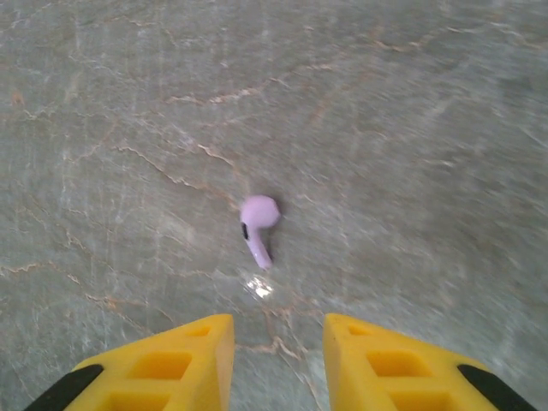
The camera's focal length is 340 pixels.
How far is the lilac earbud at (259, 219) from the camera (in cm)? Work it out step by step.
Physical size ≈ 2.7 cm
Edge pixels: (252, 255), (264, 195)
Apparent size = √((264 - 252)² + (255 - 195)²) = 61 px
Depth = focal length · physical size / apparent size = 340 · 2.7 / 61 = 15.0 cm
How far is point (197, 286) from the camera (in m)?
0.178
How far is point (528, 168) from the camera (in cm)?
10.6
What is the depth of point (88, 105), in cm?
21.6
